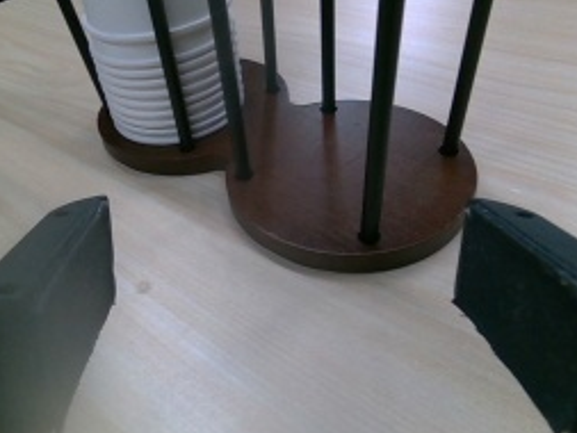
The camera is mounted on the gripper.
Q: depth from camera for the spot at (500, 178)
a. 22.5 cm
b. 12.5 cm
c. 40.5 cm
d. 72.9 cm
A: a. 22.5 cm
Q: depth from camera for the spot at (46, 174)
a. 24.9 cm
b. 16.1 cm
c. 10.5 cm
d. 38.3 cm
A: a. 24.9 cm
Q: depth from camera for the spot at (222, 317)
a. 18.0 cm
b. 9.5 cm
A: a. 18.0 cm
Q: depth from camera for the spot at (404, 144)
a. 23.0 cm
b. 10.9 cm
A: a. 23.0 cm
